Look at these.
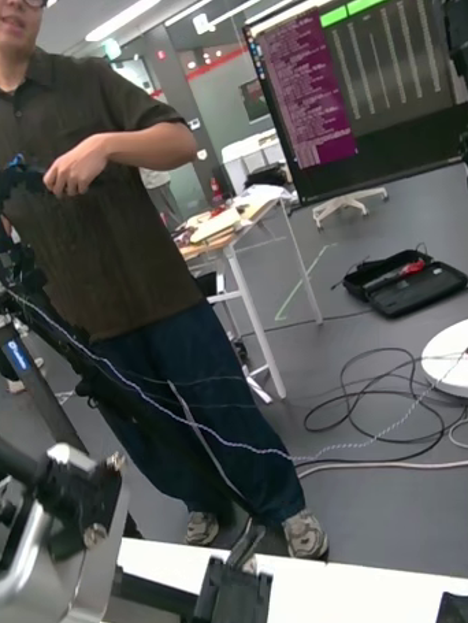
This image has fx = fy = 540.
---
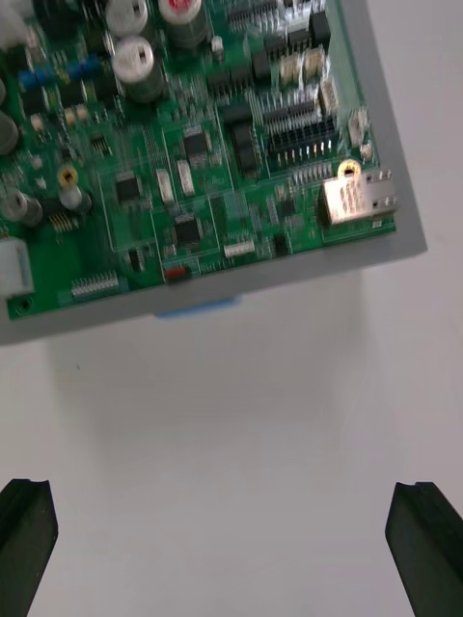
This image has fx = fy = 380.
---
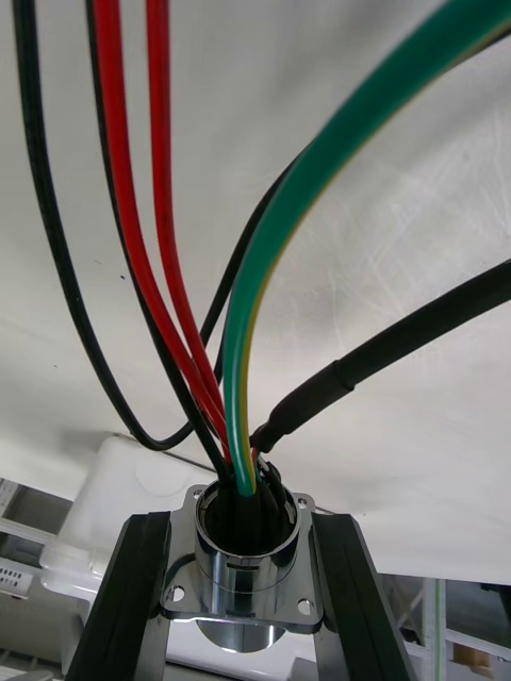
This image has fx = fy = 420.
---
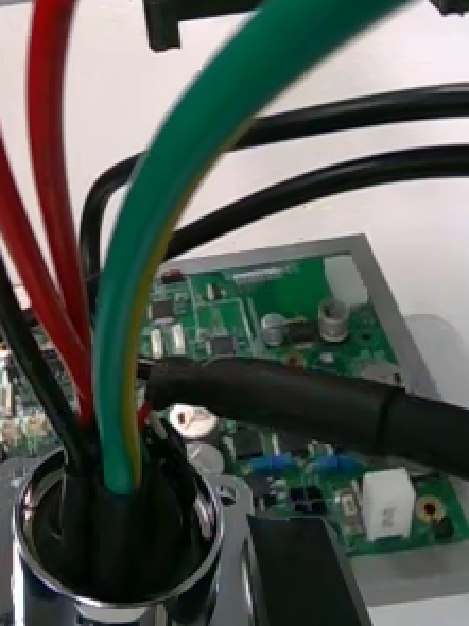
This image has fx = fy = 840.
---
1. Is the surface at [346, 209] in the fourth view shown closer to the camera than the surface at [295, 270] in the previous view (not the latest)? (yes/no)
No
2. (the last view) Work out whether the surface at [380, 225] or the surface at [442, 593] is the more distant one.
The surface at [380, 225]
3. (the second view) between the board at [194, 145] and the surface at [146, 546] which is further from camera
The surface at [146, 546]
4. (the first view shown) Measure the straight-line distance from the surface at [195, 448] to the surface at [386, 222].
About 294 centimeters
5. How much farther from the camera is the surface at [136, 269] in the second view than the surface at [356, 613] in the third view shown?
9 centimeters
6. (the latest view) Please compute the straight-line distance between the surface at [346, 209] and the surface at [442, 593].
About 38 centimeters
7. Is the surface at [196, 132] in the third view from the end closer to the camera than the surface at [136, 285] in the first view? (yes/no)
Yes
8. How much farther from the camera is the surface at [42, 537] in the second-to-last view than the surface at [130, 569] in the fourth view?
226 centimeters
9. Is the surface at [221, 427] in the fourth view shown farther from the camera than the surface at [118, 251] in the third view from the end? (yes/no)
Yes
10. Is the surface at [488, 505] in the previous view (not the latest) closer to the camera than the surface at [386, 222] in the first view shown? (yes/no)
Yes
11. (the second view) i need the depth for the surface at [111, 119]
About 17 centimeters
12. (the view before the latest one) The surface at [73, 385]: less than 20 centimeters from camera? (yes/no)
No
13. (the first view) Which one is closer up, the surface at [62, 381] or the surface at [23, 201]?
The surface at [23, 201]
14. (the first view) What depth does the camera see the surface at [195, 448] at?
About 139 centimeters
